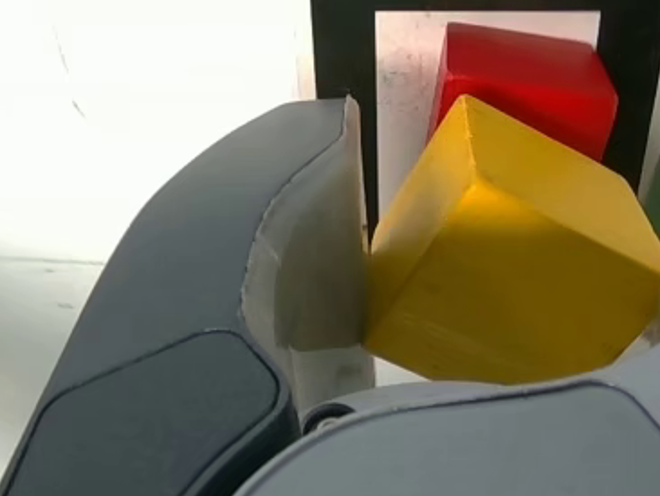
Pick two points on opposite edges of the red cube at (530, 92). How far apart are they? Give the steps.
Actual size ≈ 4.1 cm
Endpoints: (438, 78), (615, 105)
Size in pixels = √((615 − 438)² + (105 − 78)²) = 179 px
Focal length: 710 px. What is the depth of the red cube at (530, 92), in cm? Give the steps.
Distance = focal length × actual size / size in pixels = 710 × 4.1 / 179 = 16.3 cm
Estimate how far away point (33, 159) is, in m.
0.234
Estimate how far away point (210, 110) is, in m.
0.218
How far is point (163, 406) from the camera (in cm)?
6.8
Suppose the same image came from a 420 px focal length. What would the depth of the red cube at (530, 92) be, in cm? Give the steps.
Distance = focal length × actual size / size in pixels = 420 × 4.1 / 179 = 9.6 cm
